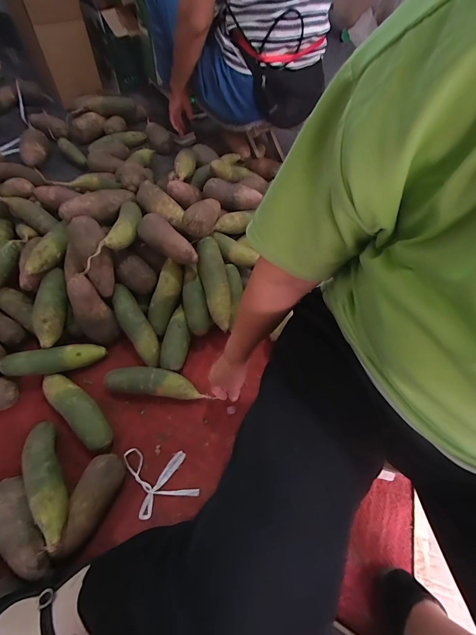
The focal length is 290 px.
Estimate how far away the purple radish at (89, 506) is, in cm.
50.9
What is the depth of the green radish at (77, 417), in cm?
57.9
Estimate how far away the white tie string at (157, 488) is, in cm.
55.7
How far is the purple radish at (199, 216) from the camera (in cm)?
67.3
